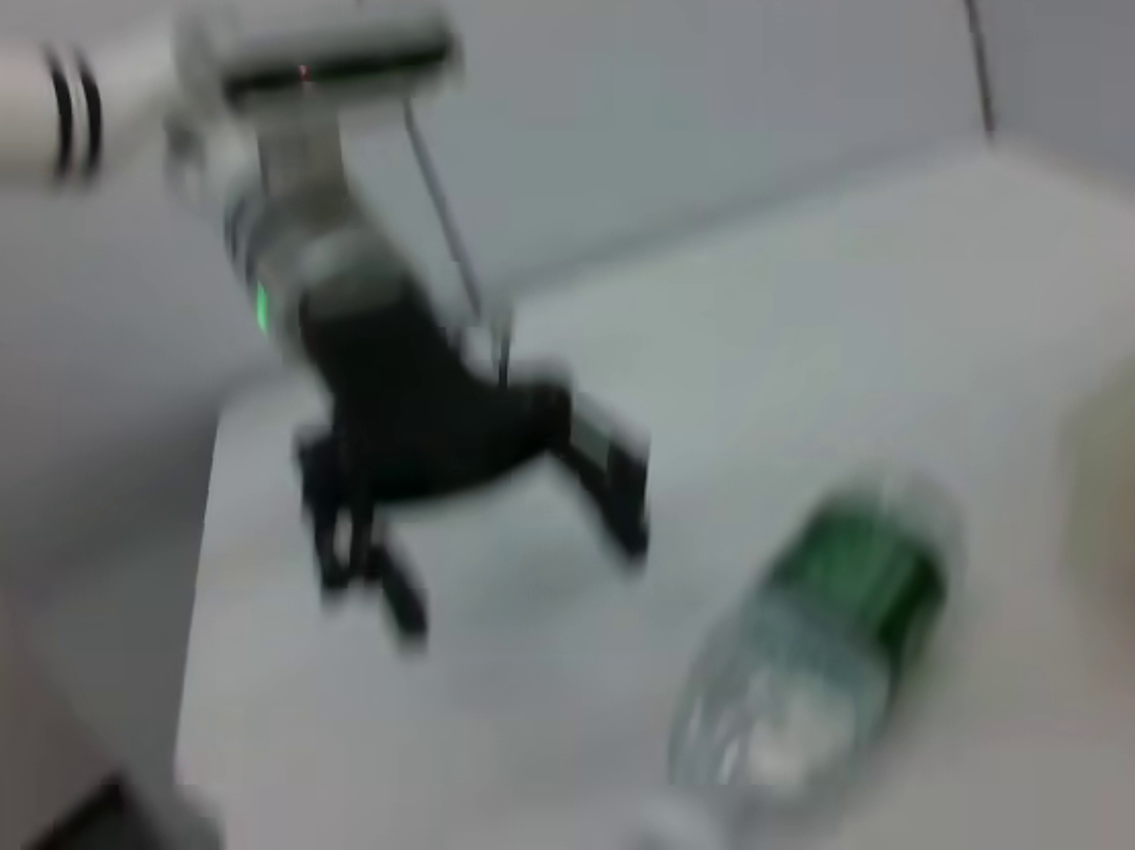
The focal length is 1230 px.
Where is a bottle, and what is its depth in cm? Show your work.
Position in the image: (796, 677)
Edge pixels: (717, 629), (884, 716)
Span in the image = √((884 − 717)² + (716 − 629)²) = 188 px
Actual span ≈ 6.0 cm
Depth = focal length × actual span ÷ span in the image = 1230 × 6.0 ÷ 188 = 39.3 cm
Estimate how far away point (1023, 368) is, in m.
0.621
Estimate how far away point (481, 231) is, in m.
0.869
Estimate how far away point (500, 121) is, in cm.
84.0
